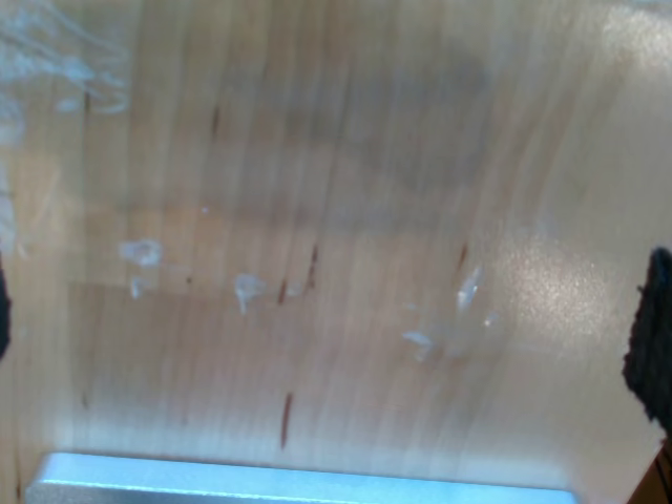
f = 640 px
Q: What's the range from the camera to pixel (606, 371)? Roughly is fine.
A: approx. 0.16 m
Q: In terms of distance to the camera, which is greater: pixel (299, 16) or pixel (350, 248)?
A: pixel (350, 248)
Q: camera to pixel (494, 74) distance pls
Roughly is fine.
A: approx. 0.12 m
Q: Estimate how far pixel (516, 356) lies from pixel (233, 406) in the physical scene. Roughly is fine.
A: approx. 0.07 m
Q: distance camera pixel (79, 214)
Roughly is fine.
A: approx. 0.14 m
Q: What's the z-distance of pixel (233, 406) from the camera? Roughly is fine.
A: approx. 0.17 m
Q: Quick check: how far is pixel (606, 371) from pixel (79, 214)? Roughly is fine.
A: approx. 0.13 m
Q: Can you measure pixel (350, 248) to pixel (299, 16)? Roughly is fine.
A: approx. 0.05 m
